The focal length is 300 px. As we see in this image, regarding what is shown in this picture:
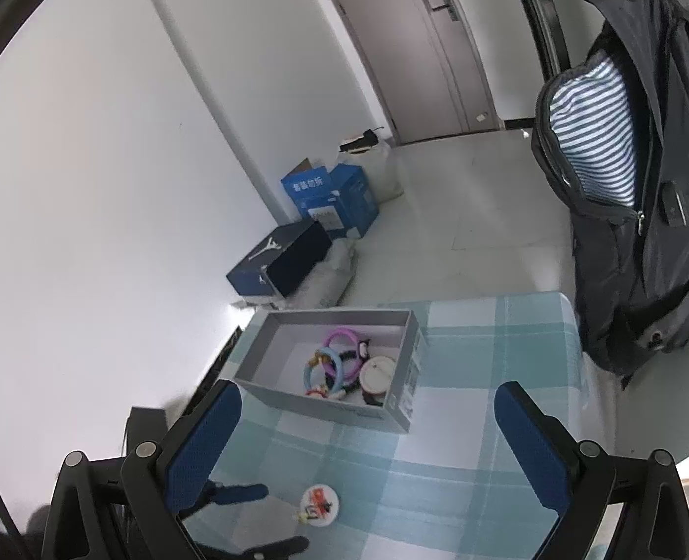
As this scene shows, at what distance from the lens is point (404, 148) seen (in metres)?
2.140

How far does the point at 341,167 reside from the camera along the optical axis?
4.501 feet

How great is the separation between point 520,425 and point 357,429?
216 mm

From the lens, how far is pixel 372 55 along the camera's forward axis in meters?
1.808

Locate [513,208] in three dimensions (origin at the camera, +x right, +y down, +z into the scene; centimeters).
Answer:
(68.5, -30.1, 108.6)

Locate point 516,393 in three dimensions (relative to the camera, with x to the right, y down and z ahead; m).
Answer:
(0.057, 0.038, 0.085)

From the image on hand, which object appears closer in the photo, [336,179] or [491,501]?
[491,501]

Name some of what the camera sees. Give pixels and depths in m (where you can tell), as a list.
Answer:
- badge (320,506): 0.212 m
- dark backpack (643,209)

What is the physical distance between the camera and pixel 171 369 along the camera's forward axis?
0.913 m

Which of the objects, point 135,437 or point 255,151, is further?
point 255,151

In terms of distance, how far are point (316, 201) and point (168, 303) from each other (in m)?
0.759

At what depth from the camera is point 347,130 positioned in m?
1.826

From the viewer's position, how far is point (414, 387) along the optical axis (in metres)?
0.257

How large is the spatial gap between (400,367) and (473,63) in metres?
2.184

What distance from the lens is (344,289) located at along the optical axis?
1.112 m

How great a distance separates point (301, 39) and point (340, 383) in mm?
1980

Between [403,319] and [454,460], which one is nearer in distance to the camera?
[454,460]

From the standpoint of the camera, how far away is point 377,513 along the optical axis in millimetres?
194
